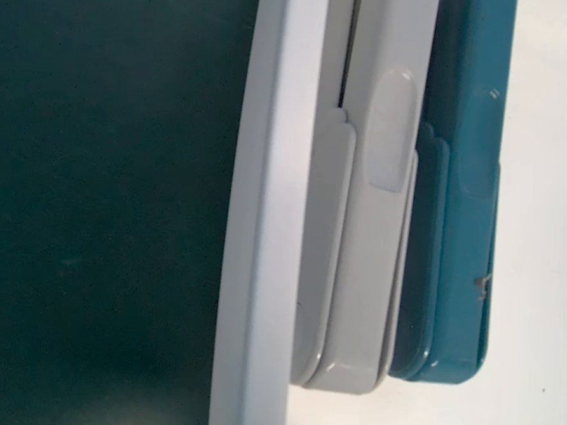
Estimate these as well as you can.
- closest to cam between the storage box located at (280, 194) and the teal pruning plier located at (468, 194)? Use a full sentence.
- Comparing how far the storage box located at (280, 194) and the teal pruning plier located at (468, 194) are from the camera, the nearer is the storage box.
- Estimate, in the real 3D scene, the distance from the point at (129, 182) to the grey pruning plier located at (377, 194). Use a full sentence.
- Measured in 3D, the distance from the point at (129, 182) to the grey pruning plier located at (377, 194) is 8 centimeters.
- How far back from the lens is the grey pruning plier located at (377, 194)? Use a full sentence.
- The range from the camera to the grey pruning plier located at (377, 194) is 12 centimeters.
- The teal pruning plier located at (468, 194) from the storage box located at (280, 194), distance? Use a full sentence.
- A straight line from the teal pruning plier located at (468, 194) to the storage box located at (280, 194) would be 9 centimeters long.
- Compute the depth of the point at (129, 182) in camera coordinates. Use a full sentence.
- The camera is separated from the point at (129, 182) by 13 centimeters.
